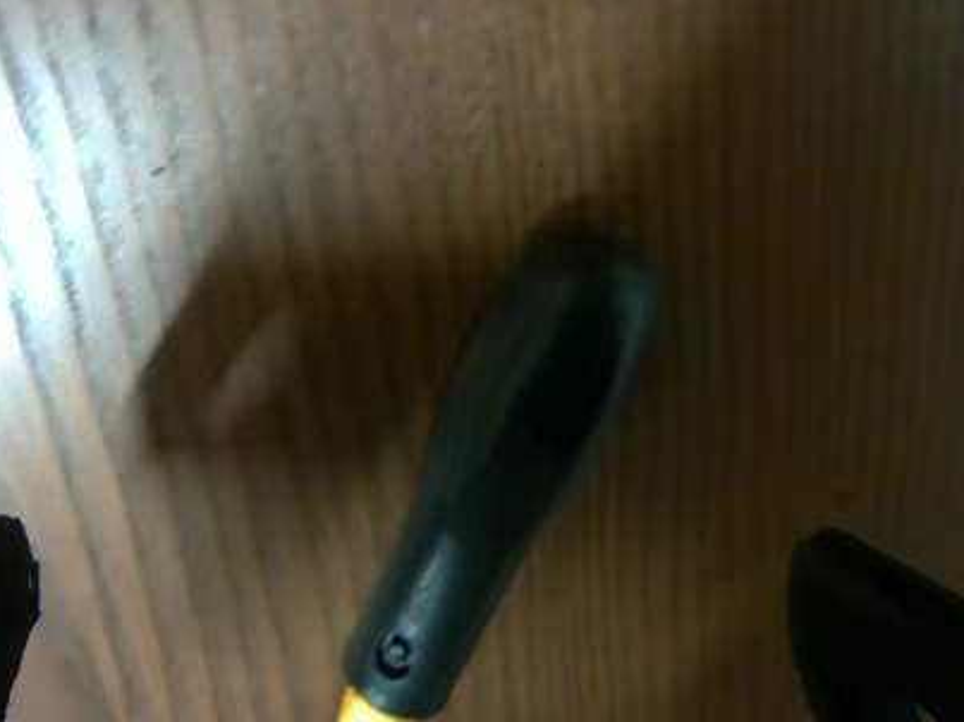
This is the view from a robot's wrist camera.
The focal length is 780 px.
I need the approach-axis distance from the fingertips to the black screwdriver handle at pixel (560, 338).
approximately 1.4 centimetres
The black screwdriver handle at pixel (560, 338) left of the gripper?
no
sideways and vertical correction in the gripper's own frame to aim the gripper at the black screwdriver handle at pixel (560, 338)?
1.9 centimetres to the right, then 2.4 centimetres up
